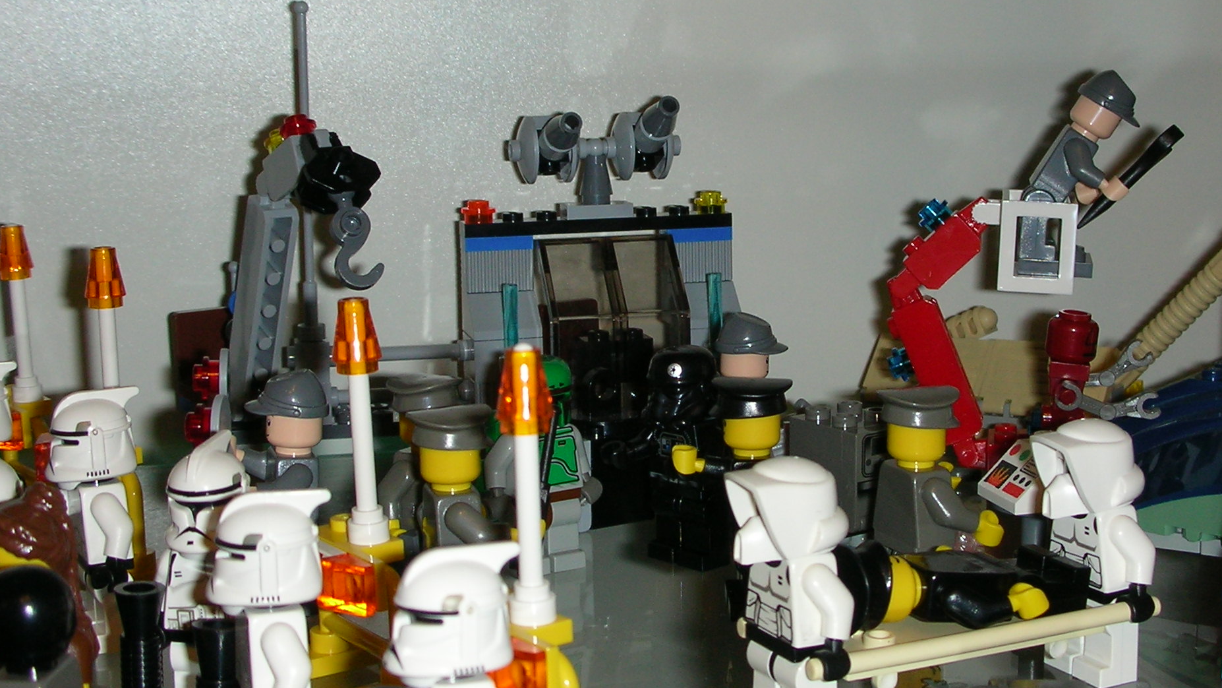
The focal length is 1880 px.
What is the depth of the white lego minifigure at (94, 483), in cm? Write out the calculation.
Opposite edges: (84, 390), (102, 589)
True span ~ 3.6 cm
Span in the image = sqrt((102 - 84)**2 + (589 - 390)**2) = 200 px
Depth = focal length * true span / span in the image = 1880 * 3.6 / 200 = 33.8 cm
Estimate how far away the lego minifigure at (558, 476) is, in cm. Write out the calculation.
Opposite edges: (543, 357), (567, 570)
True span ~ 4.2 cm
Span in the image = sqrt((567 - 543)**2 + (570 - 357)**2) = 214 px
Depth = focal length * true span / span in the image = 1880 * 4.2 / 214 = 36.9 cm
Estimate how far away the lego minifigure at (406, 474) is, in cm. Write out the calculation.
Opposite edges: (404, 372), (414, 553)
True span ~ 3.5 cm
Span in the image = sqrt((414 - 404)**2 + (553 - 372)**2) = 181 px
Depth = focal length * true span / span in the image = 1880 * 3.5 / 181 = 36.4 cm
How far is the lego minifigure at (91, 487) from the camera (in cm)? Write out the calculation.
Opposite edges: (86, 390), (104, 589)
True span ~ 3.6 cm
Span in the image = sqrt((104 - 86)**2 + (589 - 390)**2) = 200 px
Depth = focal length * true span / span in the image = 1880 * 3.6 / 200 = 33.8 cm
